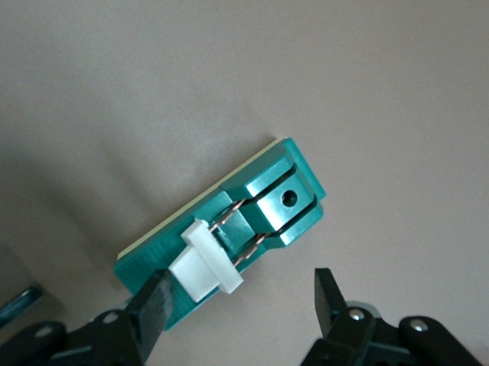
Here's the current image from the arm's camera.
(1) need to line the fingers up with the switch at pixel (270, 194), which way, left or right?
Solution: Right.
